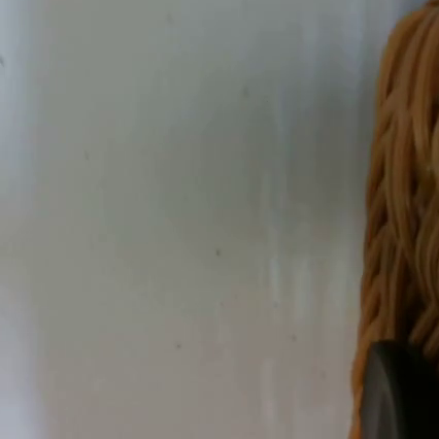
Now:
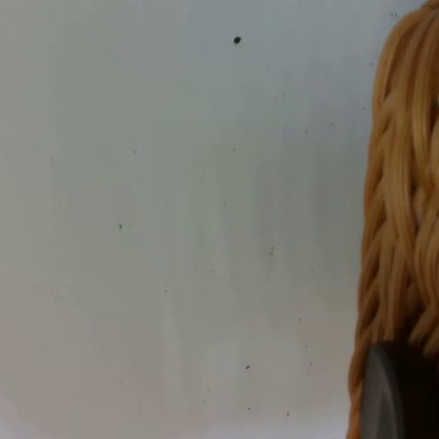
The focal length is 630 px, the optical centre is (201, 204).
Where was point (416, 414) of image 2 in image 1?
on the gripper
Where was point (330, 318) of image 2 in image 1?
[326, 173]
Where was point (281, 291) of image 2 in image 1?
[255, 140]
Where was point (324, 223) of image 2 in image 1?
[314, 36]
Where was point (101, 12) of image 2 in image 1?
out of view
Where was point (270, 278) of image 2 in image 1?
[238, 124]
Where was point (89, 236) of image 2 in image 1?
out of view
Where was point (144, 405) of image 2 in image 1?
[72, 308]
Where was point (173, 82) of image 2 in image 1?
out of view
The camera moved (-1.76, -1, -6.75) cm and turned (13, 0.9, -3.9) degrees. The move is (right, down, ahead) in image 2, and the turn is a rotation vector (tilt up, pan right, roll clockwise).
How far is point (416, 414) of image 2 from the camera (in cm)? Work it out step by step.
Same point in image 1: it moves with the camera, so can't triangulate
Estimated depth ≈ 8.7 cm
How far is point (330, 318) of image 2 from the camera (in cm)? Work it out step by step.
Same point in image 1: (326, 173)
Lens distortion: small
Without the rotation = (326, 173) rotated by (-13, -0.9, 3.9) degrees = (315, 325)
Disparity in x = 315 - 330 = -15 px
Pixels from centre = 315 - 201 = 114 px
Depth = (focal length * move right - pixels from centre * move ahead) / disparity = (630 * (-1.76) - 114 * (-6.75)) / (-15) = (-1108.8 - (-769.5)) / (-15) = -339.3 / (-15) = 22.6 cm
